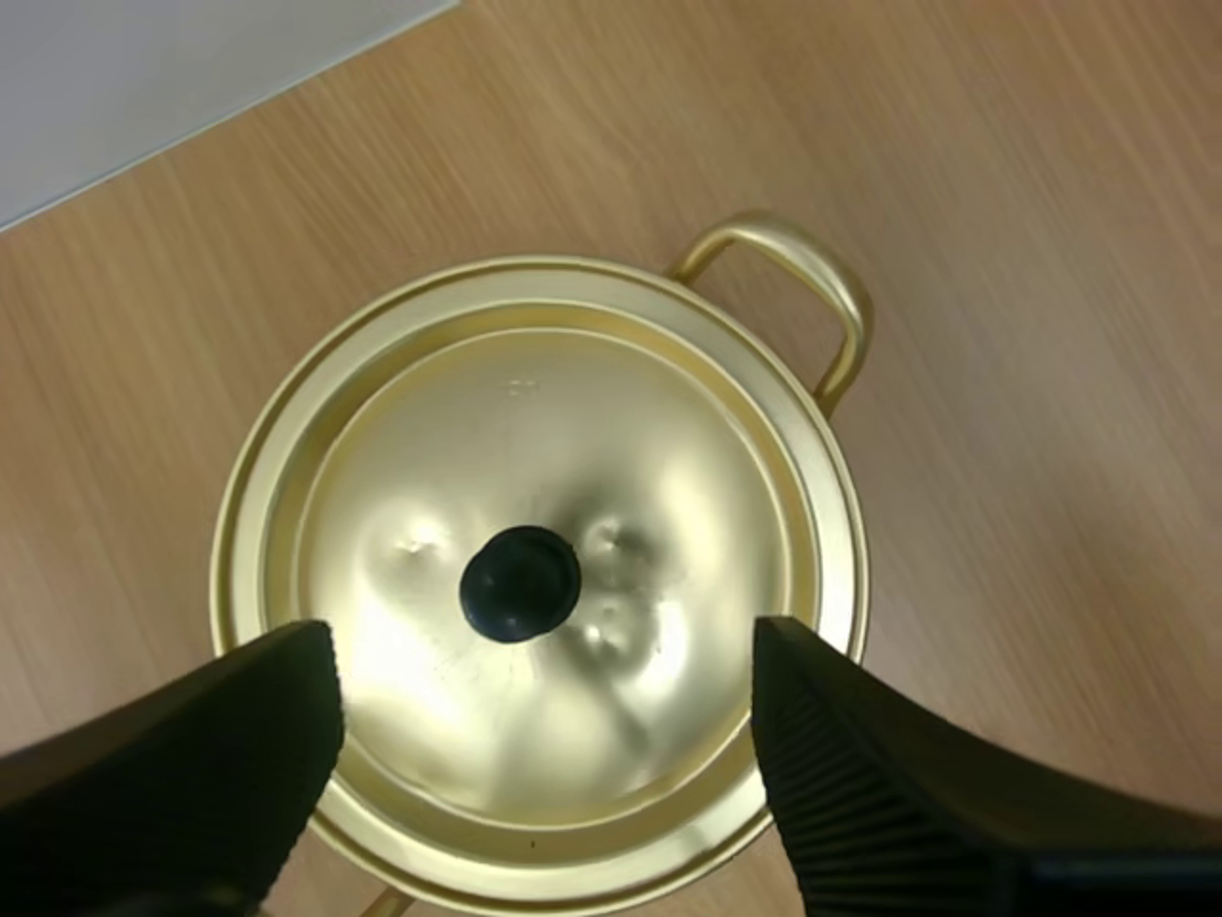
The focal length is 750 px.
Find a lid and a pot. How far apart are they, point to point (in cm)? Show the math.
Lid: pixel (573, 478), depth ≈ 19.5 cm
Pot: pixel (842, 554), depth ≈ 19.1 cm
Difference across the image ≈ 7.2 cm
Depth difference = 19.5 - 19.1 = 0.4 cm
Distance = sqrt(difference across the image^2 + depth difference^2) = sqrt(7.2^2 + 0.4^2) = 7.2 cm
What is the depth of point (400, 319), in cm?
20.0
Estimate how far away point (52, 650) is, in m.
0.264
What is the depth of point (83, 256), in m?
0.270
